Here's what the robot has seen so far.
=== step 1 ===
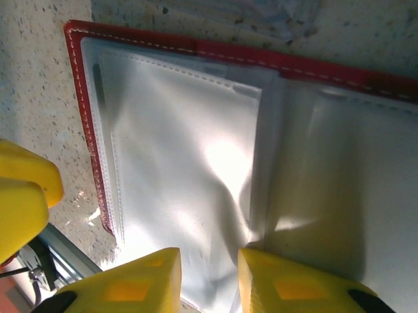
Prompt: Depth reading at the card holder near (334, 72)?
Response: 58 millimeters

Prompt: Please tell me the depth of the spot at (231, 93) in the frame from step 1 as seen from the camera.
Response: 68 millimeters

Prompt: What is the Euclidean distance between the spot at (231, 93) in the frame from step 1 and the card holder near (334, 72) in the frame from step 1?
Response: 23 millimeters

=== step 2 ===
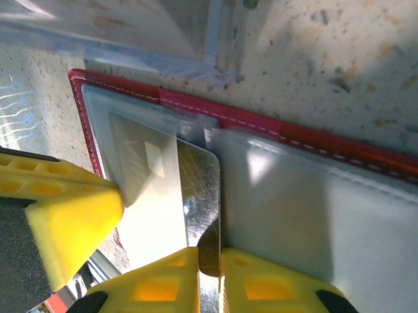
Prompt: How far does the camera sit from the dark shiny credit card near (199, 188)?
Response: 81 millimeters

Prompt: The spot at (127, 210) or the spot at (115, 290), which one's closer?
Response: The spot at (115, 290)

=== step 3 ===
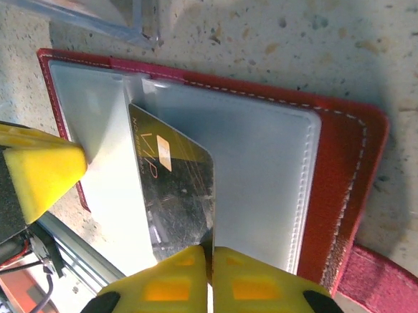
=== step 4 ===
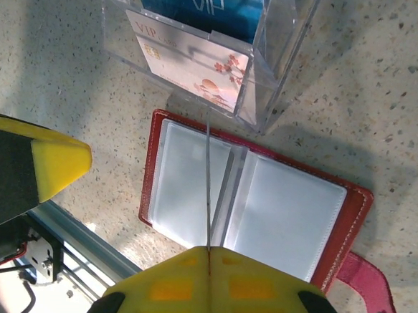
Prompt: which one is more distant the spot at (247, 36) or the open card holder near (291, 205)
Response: The open card holder near (291, 205)

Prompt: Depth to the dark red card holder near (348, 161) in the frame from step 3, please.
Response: 65 millimeters

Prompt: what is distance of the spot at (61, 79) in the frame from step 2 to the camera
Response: 143 millimeters

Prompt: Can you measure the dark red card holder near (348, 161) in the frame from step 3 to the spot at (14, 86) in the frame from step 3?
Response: 224 millimeters

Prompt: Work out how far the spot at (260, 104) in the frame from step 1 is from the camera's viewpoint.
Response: 65 millimeters

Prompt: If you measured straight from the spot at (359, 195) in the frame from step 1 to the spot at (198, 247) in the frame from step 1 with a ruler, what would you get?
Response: 60 millimeters

